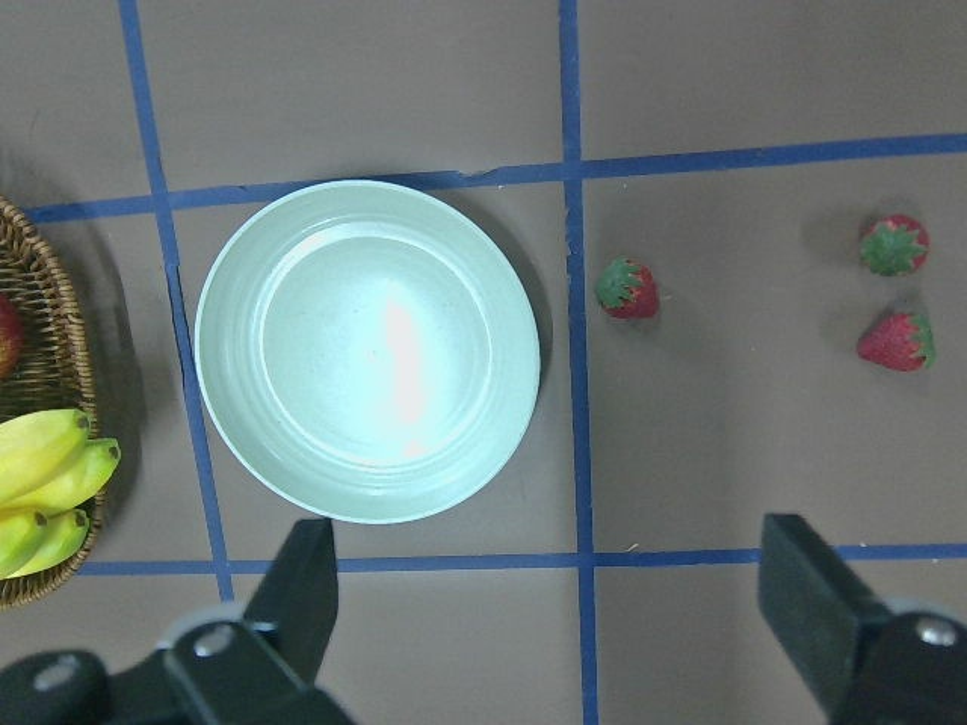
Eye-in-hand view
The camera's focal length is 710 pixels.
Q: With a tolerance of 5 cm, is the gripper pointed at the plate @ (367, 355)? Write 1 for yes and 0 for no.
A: 0
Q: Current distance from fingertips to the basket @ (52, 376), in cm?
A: The basket @ (52, 376) is 39.4 cm away.
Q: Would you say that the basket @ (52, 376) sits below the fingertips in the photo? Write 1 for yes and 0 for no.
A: 0.
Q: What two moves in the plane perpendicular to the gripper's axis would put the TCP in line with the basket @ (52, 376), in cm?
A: Move the gripper 28.9 cm to the left and 2.7 cm down.
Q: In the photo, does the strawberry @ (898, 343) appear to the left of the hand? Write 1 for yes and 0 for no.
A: 0
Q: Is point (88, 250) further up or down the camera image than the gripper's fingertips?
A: Point (88, 250) is further up in the camera image.
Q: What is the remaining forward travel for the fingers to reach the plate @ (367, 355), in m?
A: About 0.258 m, forward only.
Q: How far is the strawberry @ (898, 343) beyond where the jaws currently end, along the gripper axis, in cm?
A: About 22.0 cm.
